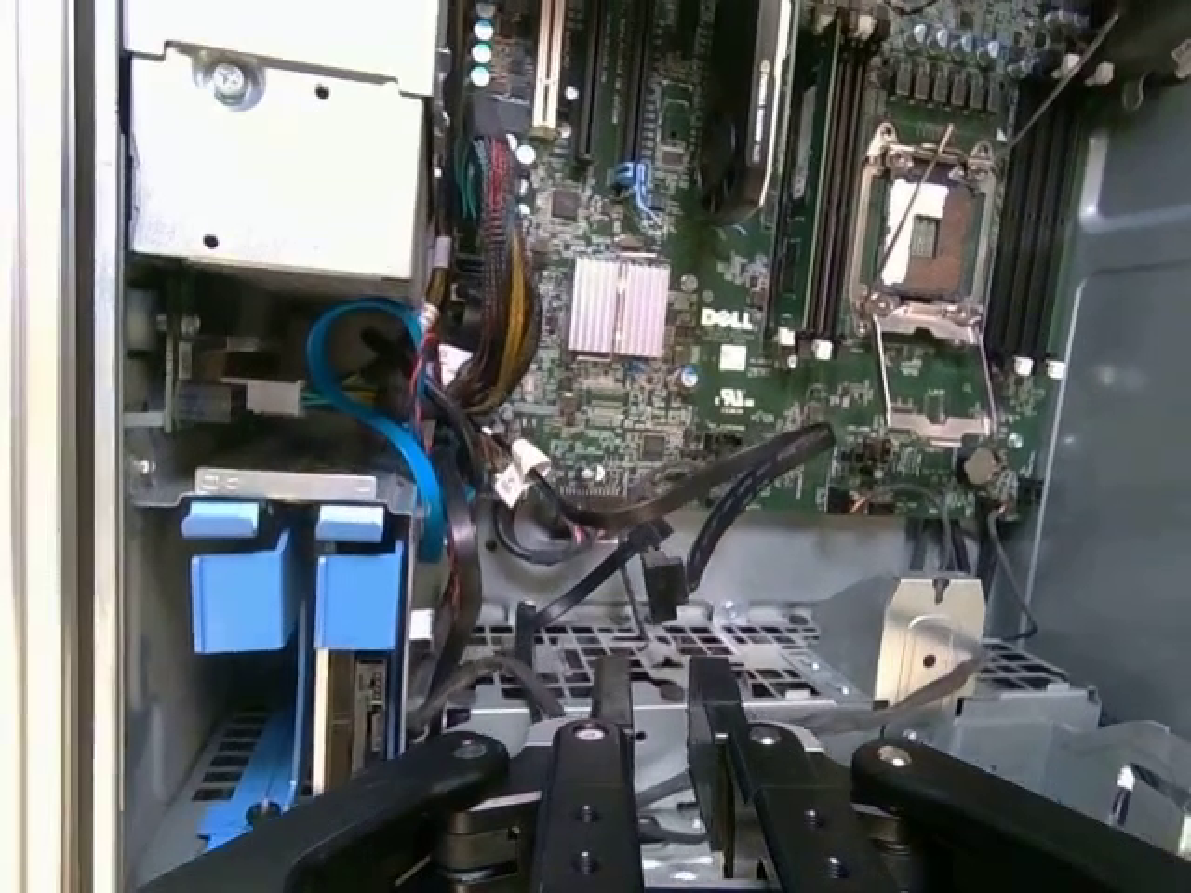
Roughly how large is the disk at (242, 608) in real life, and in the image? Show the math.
Actual size ≈ 2.6 cm
Opposite edges: (240, 553), (245, 652)
Apparent size = √((245 − 240)² + (652 − 553)²) = 99 px
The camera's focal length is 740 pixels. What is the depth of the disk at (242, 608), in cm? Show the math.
Distance from the camera = focal length × actual size / apparent size = 740 × 2.6 / 99 = 19.4 cm
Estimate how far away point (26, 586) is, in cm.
15.9
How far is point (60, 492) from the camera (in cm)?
15.9
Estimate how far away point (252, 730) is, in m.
0.282
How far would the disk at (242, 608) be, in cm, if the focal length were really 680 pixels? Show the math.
Distance from the camera = focal length × actual size / apparent size = 680 × 2.6 / 99 = 17.9 cm
